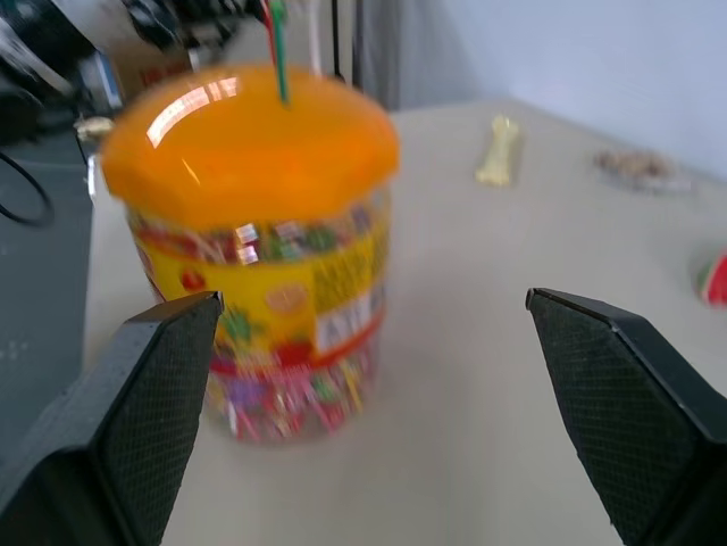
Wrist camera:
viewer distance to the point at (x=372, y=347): 10.9 inches
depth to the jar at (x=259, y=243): 7.5 inches
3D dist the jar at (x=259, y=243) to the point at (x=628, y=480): 6.1 inches
